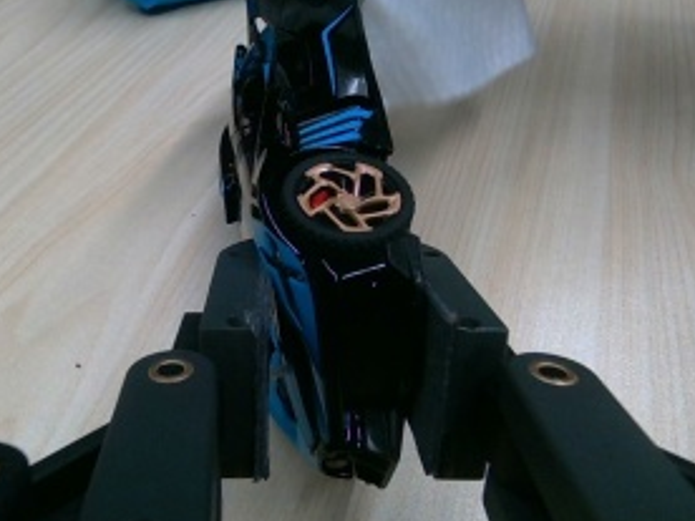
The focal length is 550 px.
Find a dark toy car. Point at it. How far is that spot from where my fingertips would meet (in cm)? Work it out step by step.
Where the fingertips would meet: pixel (326, 283), depth ≈ 11.4 cm
Dark toy car: pixel (318, 200), depth ≈ 7.9 cm
Ahead = object depth − fingertip depth = 7.9 − 11.4 = -3.5 cm
Right of the fingertips ≈ -0.4 cm
Down from the fingertips ≈ -1.4 cm
Distance = √(ahead² + right² + down²) = √((-3.5)² + (-0.4)² + (-1.4)²) = 3.8 cm
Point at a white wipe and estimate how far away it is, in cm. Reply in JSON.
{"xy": [446, 28], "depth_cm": 14.9}
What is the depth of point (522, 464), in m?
0.066
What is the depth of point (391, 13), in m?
0.137
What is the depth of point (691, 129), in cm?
19.7
